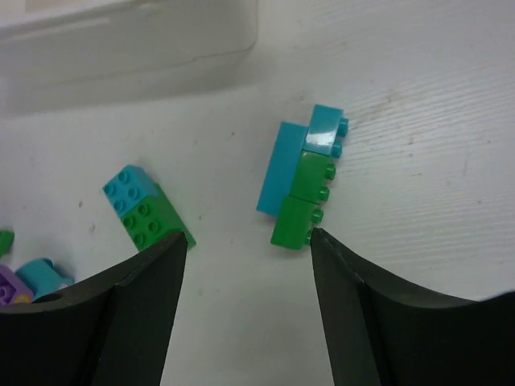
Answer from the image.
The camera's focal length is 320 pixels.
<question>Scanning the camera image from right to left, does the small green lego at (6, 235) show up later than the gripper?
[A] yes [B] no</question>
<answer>[A]</answer>
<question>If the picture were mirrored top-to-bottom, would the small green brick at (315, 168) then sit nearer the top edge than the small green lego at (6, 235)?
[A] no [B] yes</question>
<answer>[A]</answer>
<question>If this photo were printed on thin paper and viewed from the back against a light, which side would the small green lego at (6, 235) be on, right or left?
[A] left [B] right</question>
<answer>[B]</answer>
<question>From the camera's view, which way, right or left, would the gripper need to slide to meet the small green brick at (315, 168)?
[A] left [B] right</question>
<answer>[B]</answer>
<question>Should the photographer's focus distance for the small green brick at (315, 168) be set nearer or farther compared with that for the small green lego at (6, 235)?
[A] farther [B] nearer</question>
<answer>[B]</answer>
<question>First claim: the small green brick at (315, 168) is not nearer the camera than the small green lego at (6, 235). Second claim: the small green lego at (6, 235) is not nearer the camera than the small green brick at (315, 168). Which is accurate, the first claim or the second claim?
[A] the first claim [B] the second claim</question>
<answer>[B]</answer>
